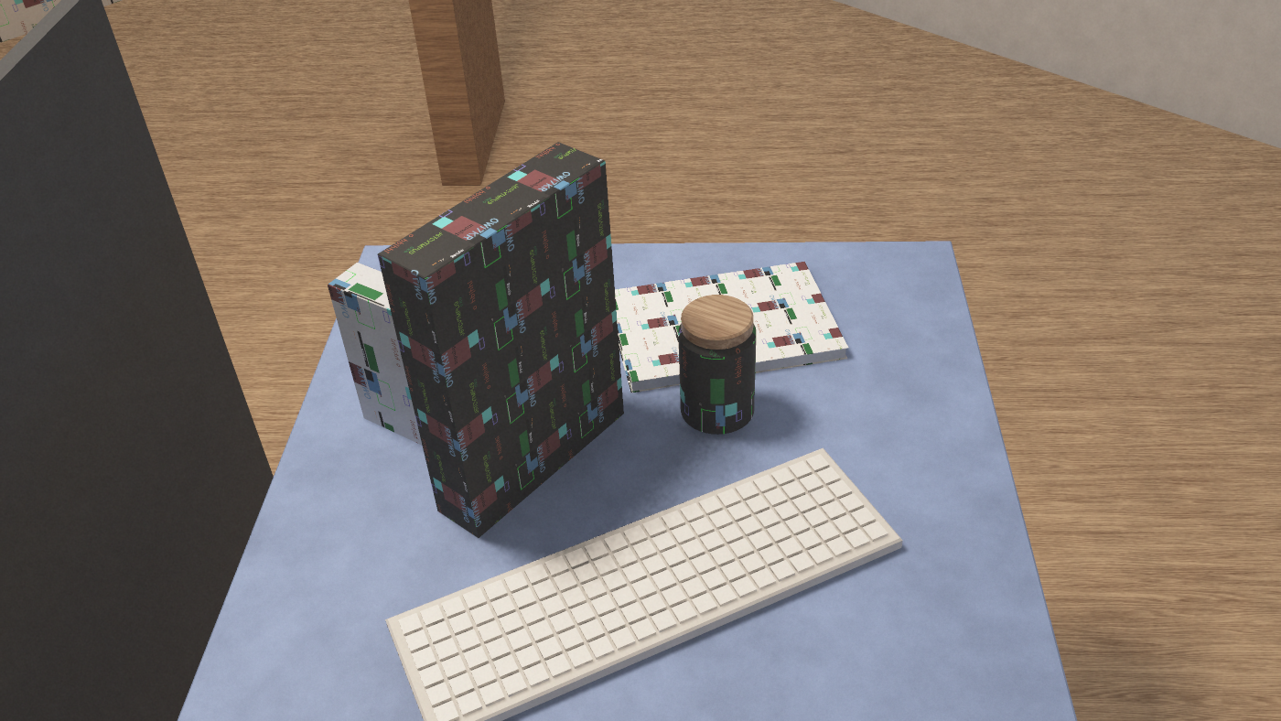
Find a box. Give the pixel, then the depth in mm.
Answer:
[509, 332], 978 mm

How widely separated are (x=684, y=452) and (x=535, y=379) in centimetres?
18.5

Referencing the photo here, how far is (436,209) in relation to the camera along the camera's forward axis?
3094 millimetres

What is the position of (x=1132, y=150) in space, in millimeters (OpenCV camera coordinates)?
(1337, -571, 3165)

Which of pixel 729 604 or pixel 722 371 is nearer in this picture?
pixel 729 604

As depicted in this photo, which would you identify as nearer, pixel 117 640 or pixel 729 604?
pixel 729 604

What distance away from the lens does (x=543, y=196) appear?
0.95m

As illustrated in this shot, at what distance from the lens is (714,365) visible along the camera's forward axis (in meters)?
1.09

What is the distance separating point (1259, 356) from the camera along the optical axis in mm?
2513

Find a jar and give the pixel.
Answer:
[717, 364]

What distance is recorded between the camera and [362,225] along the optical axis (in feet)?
10.02

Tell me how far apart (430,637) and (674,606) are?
0.20 meters

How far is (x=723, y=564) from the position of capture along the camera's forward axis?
1.01 m

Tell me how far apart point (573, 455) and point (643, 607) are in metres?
0.20

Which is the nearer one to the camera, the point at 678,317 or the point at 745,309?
the point at 745,309

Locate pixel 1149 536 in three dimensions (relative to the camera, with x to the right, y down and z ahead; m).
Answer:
(0.941, 0.325, 2.151)

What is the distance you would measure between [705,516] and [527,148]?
2.41 meters

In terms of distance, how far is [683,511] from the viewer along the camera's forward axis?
41.56 inches

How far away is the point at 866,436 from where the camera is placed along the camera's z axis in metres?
1.14
